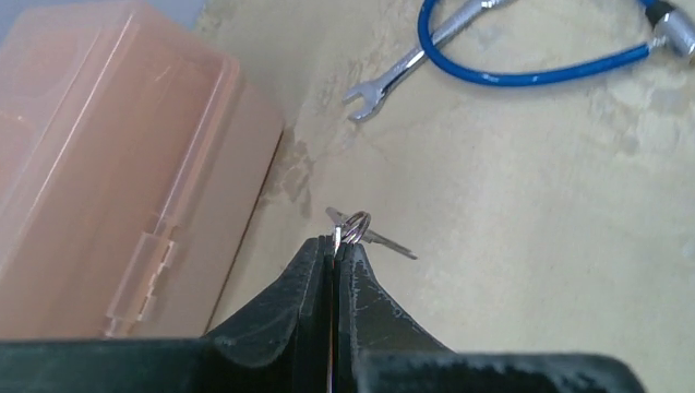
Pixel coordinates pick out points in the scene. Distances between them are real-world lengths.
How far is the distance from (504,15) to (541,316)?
286 millimetres

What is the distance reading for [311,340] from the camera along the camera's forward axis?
90 mm

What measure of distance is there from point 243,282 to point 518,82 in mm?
324

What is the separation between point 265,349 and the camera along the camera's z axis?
70 millimetres

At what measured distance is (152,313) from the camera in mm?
398

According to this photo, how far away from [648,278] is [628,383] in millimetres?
347

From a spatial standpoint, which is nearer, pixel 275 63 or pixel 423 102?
pixel 423 102

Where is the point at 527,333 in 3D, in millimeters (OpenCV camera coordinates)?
(133, 100, 344)

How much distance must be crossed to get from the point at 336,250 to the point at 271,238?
350mm

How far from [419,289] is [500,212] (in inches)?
3.66

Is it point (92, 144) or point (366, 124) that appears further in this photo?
point (366, 124)

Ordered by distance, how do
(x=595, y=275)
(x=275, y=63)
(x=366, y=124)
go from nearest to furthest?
(x=595, y=275)
(x=366, y=124)
(x=275, y=63)

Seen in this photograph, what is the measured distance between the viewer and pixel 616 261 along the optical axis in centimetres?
33.3

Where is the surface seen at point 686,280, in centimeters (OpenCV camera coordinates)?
(23.0, 5.6, 31.0)

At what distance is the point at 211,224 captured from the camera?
44.2 cm

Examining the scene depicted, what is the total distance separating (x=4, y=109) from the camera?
1.272 feet

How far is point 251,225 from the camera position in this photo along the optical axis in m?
0.504

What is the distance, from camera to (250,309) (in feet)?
0.300

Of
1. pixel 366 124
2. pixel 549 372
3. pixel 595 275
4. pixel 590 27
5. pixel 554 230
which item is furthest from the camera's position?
pixel 366 124

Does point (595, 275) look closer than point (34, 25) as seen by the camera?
Yes

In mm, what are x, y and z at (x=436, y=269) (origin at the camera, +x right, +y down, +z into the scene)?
(75, 60, 393)

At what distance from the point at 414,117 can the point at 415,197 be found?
84 millimetres

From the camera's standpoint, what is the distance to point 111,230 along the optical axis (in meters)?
0.366
